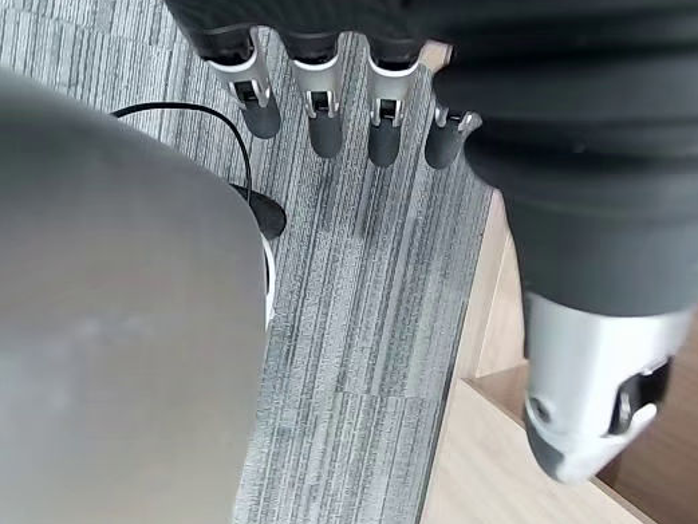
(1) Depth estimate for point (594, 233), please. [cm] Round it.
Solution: 5 centimetres or so.
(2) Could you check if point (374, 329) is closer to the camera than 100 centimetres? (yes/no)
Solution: Yes
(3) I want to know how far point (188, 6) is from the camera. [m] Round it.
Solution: Point (188, 6) sits about 0.08 metres away.
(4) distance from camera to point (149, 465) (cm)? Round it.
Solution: Depth: 11 centimetres.
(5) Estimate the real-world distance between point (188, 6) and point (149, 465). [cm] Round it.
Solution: Best guess: 11 centimetres.
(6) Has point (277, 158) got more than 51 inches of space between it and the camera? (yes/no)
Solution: No
